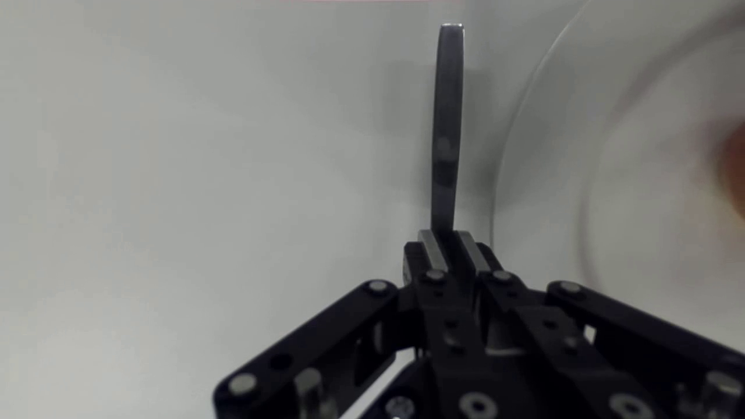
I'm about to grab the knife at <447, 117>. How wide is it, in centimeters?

1.2 centimeters

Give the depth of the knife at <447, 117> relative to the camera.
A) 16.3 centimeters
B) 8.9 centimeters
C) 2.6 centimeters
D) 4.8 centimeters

A)

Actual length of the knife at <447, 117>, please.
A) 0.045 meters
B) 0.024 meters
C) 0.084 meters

C)

